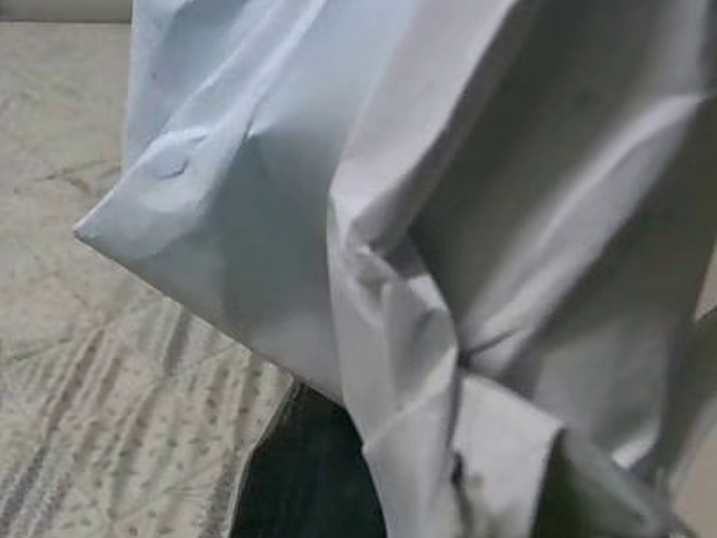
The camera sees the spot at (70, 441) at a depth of 20.7 in.
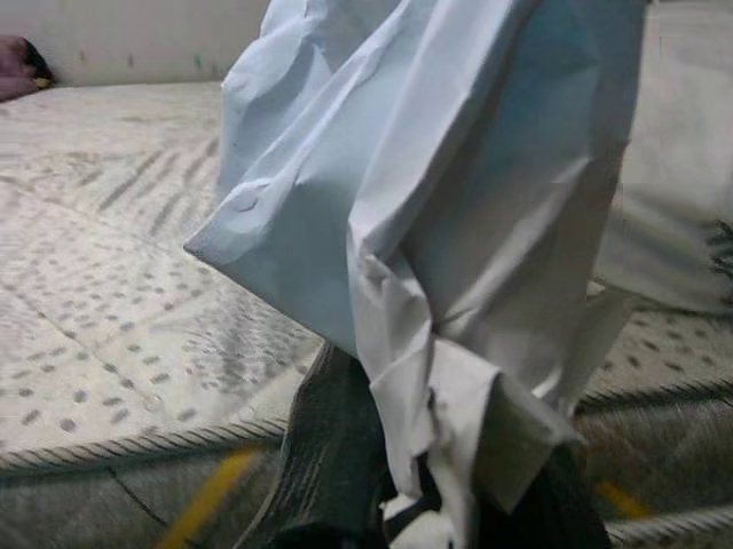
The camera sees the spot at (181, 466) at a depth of 8.1 in.
